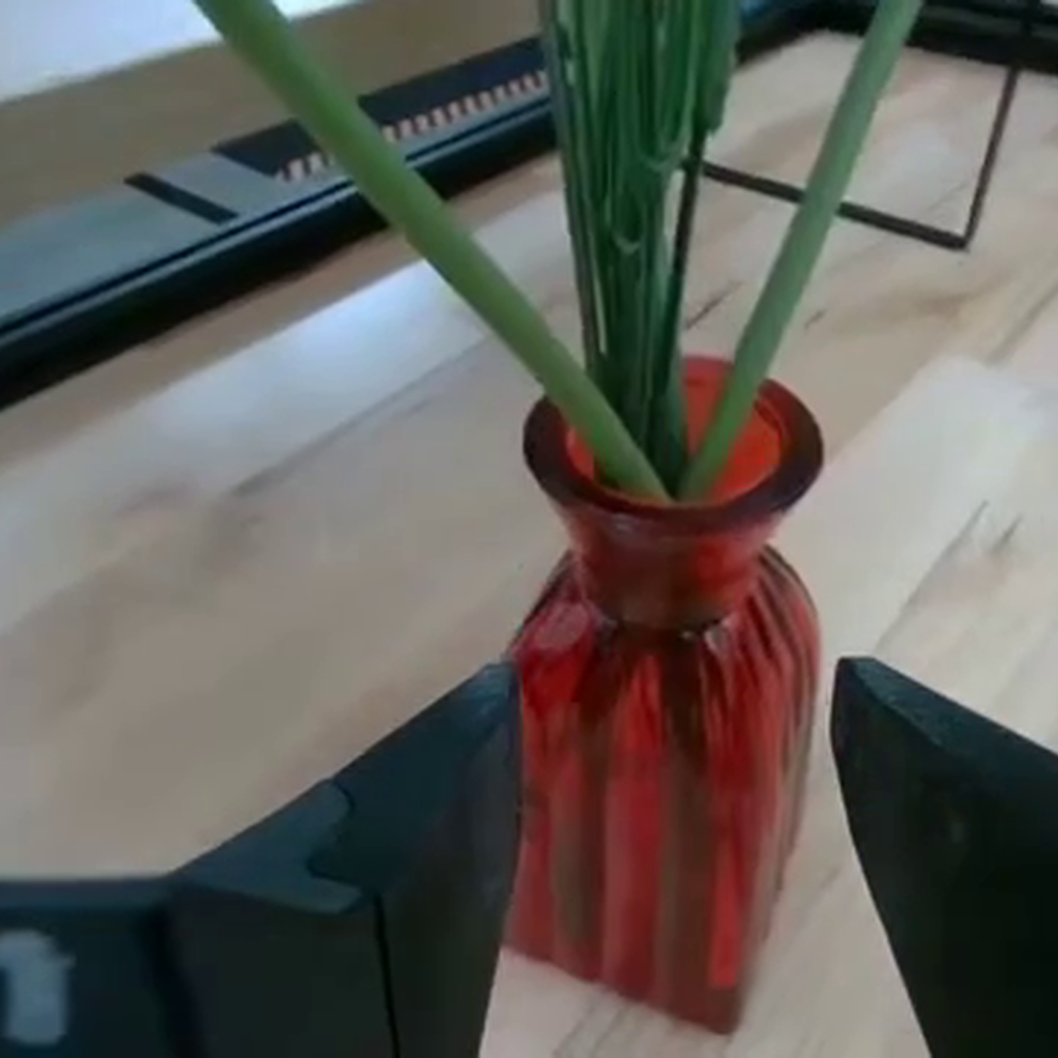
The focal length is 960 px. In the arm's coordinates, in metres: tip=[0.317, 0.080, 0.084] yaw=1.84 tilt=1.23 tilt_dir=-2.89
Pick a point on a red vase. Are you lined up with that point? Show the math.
Red vase: at (668, 642)
Spot straight below the gripper: (635, 1048)
Error right in the image: about -0.001 m
Error up in the image: about 0.019 m
Image right, in the arm's axes = (cos(yaw), sin(yaw)) = (cos(1.84), sin(1.84)) = (-0.266, 0.964)
Image up, in the arm's axes = (-sin(yaw), cos(yaw)) = (-0.964, -0.266)
Move = error right * image right + error up * image up = -0.001 * (-0.266, 0.964) + 0.019 * (-0.964, -0.266) = (-0.018, -0.006) m
Goal = tip + move = (0.317, 0.080) + (-0.018, -0.006) = (0.299, 0.074) m
Distance to move = sqrt((-0.018)^2 + (-0.006)^2) = 0.019 m
Lined up (within 0.02 m)? 0.019 < 0.02, so yes
